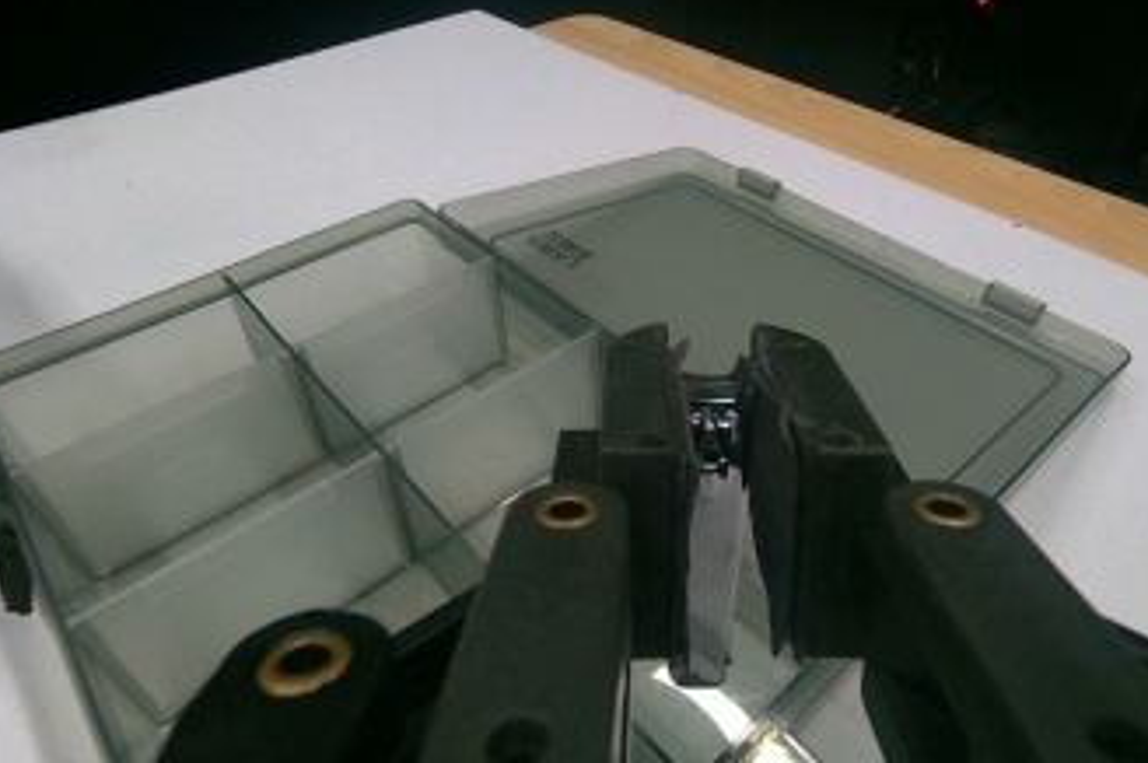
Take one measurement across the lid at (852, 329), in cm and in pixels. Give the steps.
Actual size: about 22.5 cm
Edges: (541, 185), (1062, 426)
Apparent size = sqrt((1062 - 541)^2 + (426 - 185)^2) = 574 px
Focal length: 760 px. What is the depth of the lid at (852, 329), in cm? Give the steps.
Distance = focal length * actual size / apparent size = 760 * 22.5 / 574 = 29.8 cm
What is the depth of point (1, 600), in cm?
18.8
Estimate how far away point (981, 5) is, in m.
1.700
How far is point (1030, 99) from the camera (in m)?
1.623
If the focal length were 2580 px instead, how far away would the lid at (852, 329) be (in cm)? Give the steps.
Distance = focal length * actual size / apparent size = 2580 * 22.5 / 574 = 101.1 cm
